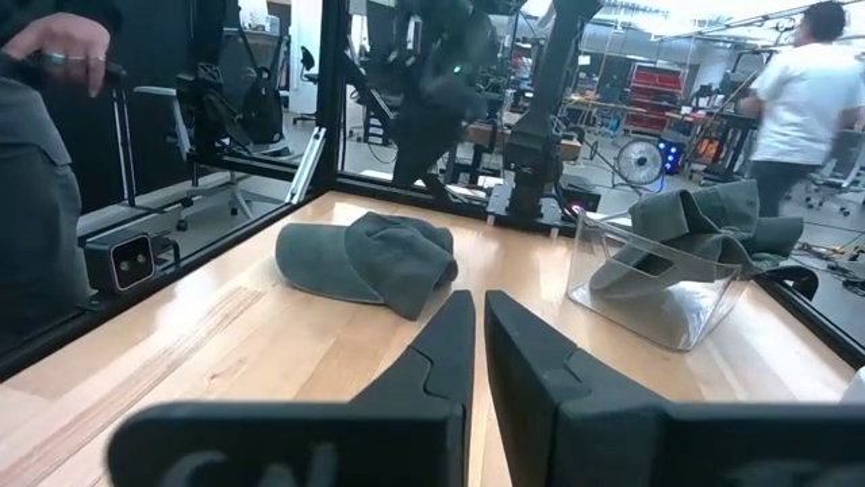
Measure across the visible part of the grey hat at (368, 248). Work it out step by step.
Actual size ≈ 9.9 cm
Endpoints: (355, 300), (378, 215)
Apparent size = √((378 − 355)² + (300 − 215)²) = 88 px
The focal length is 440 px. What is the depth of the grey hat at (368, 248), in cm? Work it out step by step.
Depth = focal length × actual size ÷ apparent size = 440 × 9.9 ÷ 88 = 49.5 cm
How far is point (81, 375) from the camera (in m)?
0.32
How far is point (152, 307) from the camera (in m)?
0.41
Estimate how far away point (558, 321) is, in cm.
51.0
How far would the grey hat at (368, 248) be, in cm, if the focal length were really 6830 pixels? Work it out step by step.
Depth = focal length × actual size ÷ apparent size = 6830 × 9.9 ÷ 88 = 768.4 cm
